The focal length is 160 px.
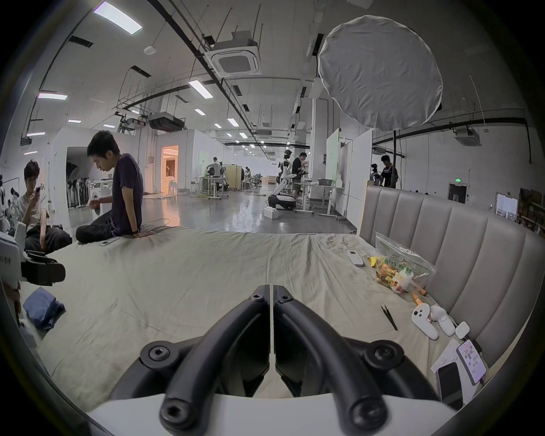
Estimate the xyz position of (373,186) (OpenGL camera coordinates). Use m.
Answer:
(0.631, 0.197, -0.873)

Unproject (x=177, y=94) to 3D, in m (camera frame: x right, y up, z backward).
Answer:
(-3.826, 4.994, -4.476)

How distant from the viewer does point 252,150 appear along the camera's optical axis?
21.765 ft

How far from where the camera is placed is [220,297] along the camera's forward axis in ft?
1.41

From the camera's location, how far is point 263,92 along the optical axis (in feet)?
17.65

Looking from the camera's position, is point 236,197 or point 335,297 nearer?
point 335,297

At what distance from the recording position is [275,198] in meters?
4.00

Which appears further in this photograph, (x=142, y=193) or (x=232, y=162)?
(x=232, y=162)

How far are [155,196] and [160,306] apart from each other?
22.210ft

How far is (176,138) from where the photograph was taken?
5.80 meters

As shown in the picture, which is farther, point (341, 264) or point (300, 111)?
point (300, 111)

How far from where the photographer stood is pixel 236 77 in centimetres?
460.4

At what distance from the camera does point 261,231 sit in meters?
2.53

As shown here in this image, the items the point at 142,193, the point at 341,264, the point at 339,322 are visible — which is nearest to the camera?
the point at 339,322

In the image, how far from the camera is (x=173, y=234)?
875mm

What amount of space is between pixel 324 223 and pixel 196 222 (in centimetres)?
250.8

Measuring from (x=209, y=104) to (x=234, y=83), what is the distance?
4.778 ft

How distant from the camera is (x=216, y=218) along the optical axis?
3170 millimetres

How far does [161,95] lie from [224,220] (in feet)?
16.24

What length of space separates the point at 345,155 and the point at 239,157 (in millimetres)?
4824

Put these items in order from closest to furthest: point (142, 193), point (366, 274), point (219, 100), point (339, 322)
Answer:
1. point (339, 322)
2. point (366, 274)
3. point (142, 193)
4. point (219, 100)

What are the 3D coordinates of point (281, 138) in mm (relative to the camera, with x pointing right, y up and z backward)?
(378, 3563, -6615)

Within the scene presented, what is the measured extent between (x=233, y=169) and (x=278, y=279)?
6633 mm
